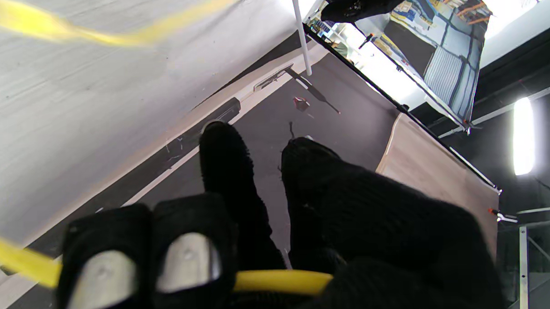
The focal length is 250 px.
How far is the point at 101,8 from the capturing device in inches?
8.28

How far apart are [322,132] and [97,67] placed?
0.685 meters

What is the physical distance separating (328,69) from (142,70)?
0.865 meters

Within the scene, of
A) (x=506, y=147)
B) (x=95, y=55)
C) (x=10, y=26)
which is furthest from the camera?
(x=506, y=147)

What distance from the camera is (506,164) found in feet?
10.582

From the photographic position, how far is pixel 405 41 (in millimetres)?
1804

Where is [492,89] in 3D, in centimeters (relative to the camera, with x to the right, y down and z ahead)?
(351.1, -105.9, 408.0)

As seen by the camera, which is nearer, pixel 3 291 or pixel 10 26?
pixel 10 26

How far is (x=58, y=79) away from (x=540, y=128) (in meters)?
4.652

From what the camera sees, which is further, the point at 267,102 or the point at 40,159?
the point at 267,102

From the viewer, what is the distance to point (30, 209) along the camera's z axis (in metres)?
0.336

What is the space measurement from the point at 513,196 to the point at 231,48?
3706 millimetres

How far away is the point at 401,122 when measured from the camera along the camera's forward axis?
1.093 metres

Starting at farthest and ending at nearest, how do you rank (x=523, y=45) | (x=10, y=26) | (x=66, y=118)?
(x=523, y=45) → (x=66, y=118) → (x=10, y=26)

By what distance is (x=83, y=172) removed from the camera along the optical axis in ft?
1.265

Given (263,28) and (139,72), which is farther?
(263,28)

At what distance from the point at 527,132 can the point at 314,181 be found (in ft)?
11.302

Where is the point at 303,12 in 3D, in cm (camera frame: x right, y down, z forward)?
(9.3, -47.6, 82.5)

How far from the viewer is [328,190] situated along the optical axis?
0.069 m

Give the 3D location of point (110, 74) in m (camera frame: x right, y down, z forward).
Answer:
(-0.192, -0.093, 0.280)

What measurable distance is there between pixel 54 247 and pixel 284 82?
759 mm

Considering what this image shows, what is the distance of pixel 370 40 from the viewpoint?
1546 millimetres

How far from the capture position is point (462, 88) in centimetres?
177.9
